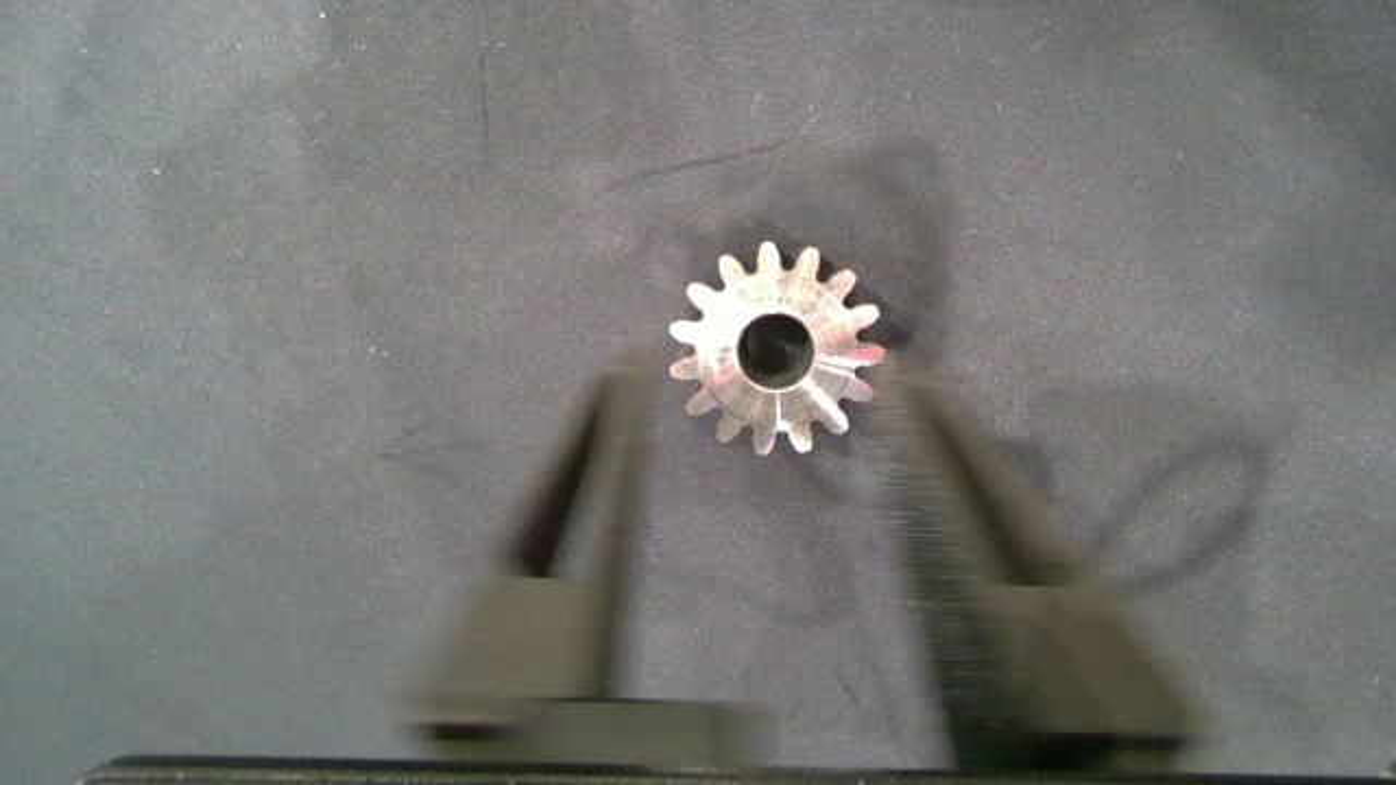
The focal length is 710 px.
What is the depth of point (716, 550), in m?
0.18
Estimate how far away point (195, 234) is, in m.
0.17
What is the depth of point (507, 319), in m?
0.17
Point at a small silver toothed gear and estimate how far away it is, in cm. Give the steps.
Location: (777, 347)
Edges: (732, 257), (812, 419)
Size in the image = √((812 - 732)² + (419 - 257)²) = 181 px
Actual size ≈ 3.7 cm
Depth = focal length × actual size / size in the image = 710 × 3.7 / 181 = 14.5 cm
